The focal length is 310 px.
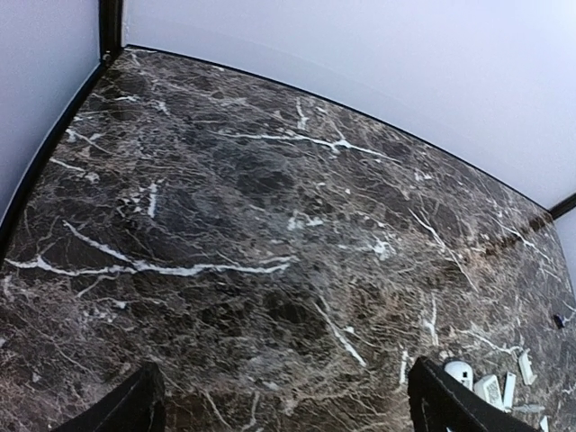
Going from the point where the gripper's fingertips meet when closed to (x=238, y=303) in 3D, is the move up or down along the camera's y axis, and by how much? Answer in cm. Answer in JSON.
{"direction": "down", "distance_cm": 2.5}

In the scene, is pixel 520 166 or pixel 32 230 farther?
pixel 520 166

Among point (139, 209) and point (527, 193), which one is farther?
point (527, 193)

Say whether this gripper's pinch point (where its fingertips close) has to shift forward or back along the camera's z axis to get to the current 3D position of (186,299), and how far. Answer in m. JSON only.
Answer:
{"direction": "forward", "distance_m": 0.166}

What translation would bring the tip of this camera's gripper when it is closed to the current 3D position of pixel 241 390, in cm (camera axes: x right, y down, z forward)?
(-3.6, 9.4, 14.3)

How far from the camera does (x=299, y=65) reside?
0.44 m

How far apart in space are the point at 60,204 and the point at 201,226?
0.483 feet

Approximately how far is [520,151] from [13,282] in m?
0.87

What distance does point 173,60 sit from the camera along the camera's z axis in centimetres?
39.6

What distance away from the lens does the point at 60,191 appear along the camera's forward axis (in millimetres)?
257

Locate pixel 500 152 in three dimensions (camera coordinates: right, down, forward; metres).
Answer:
(0.481, -0.141, 0.545)

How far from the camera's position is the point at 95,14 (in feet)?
1.07

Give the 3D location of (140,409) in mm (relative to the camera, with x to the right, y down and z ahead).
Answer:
(-42, 58, 74)

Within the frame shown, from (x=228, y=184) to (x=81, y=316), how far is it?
200 mm

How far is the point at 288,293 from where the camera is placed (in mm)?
294

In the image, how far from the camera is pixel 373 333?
305 mm

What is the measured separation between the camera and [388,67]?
1.411ft

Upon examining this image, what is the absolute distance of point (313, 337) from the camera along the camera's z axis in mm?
281

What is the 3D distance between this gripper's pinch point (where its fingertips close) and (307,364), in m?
0.19

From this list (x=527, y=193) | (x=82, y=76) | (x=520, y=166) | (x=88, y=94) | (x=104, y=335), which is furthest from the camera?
(x=527, y=193)

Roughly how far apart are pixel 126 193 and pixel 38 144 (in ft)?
0.55

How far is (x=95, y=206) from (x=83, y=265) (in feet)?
0.20

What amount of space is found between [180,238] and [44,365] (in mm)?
176

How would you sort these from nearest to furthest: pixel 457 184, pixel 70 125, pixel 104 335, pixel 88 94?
pixel 104 335, pixel 70 125, pixel 88 94, pixel 457 184

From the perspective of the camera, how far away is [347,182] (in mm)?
395

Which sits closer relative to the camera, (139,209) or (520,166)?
(139,209)

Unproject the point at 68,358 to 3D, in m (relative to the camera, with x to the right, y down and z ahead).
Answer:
(-0.175, 0.117, 0.195)
